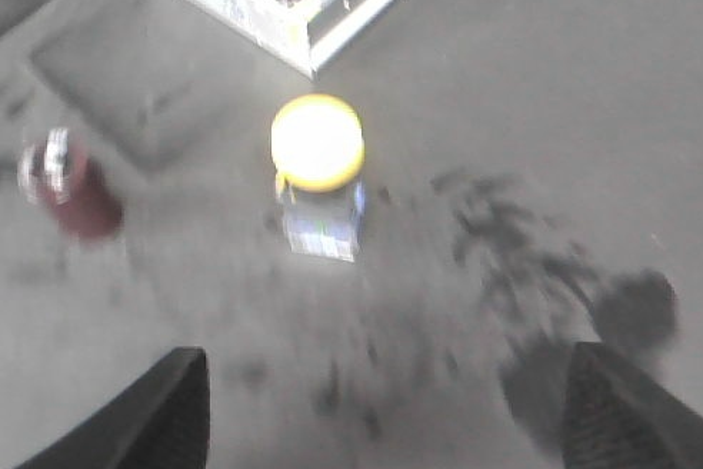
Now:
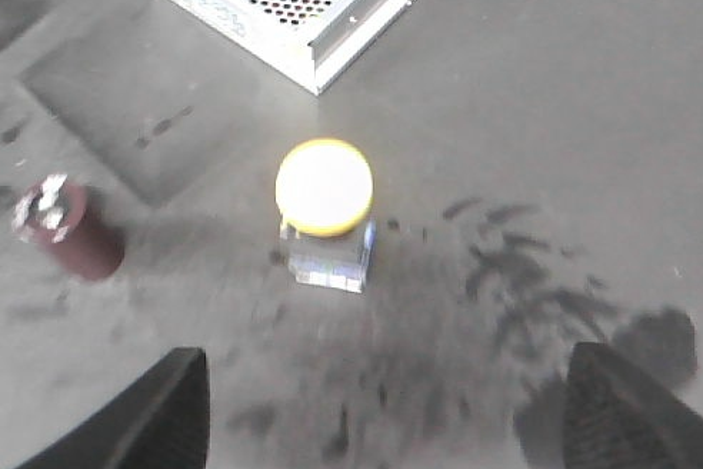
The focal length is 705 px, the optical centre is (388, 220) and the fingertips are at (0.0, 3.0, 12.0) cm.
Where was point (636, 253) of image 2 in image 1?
[616, 222]
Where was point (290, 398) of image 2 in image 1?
[282, 353]
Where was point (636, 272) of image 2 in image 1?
[616, 239]
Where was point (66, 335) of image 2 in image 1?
[65, 297]
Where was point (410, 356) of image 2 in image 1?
[399, 316]
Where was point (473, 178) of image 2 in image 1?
[461, 152]
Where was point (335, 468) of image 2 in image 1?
[326, 421]
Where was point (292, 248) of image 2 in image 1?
[285, 209]
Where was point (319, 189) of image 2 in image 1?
[312, 142]
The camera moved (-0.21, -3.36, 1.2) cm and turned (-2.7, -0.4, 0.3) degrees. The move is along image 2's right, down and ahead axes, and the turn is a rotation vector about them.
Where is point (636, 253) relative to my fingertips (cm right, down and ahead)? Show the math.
Same point in image 1: (616, 222)
Lens distortion: small
With the camera's turn undone = (616, 222) rotated by (2.7, 0.4, -0.3) degrees = (622, 188)
Shift in y = 188 - 253 = -65 px
Pixels from centre = 188 - 220 = -32 px
Depth = (focal length × move down - pixels from centre × move ahead) / shift = (705 × (-3.36) - (-32) × 1.2) / (-65) = (-2368.8 - (-38.4)) / (-65) = -2330.4 / (-65) = 35.9 cm
Right of the camera = (x - centre x) × depth / focal length = (636 - 388) × 35.9 / 705 = 12.6 cm
Down from the camera = (y - centre y) × depth / focal length = (253 - 220) × 35.9 / 705 = 1.7 cm
Offset = (right, down, depth) - fingertips = (12.6, 1.7, 35.9) - (0.0, 3.0, 12.0) = (12.6, -1.3, 23.9) cm
Would the fingertips close on that exact spot? no
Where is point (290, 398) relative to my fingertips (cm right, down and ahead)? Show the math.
Same point in image 1: (282, 353)
Lens distortion: small
With the camera's turn undone = (282, 353) rotated by (2.7, 0.4, -0.3) degrees = (288, 319)
Shift in y = 319 - 398 = -79 px
Pixels from centre = 319 - 220 = 99 px
Depth = (focal length × move down - pixels from centre × move ahead) / shift = (705 × (-3.36) - 99 × 1.2) / (-79) = (-2368.8 - 118.8) / (-79) = -2487.6 / (-79) = 31.5 cm
Right of the camera = (x - centre x) × depth / focal length = (290 - 388) × 31.5 / 705 = -4.4 cm
Down from the camera = (y - centre y) × depth / focal length = (398 - 220) × 31.5 / 705 = 8.0 cm
Offset = (right, down, depth) - fingertips = (-4.4, 8.0, 31.5) - (0.0, 3.0, 12.0) = (-4.4, 5.0, 19.5) cm
Would the fingertips close on that exact spot? no
